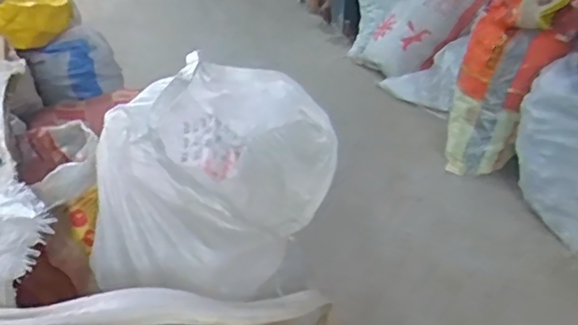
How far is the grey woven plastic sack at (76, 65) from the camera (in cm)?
159.7
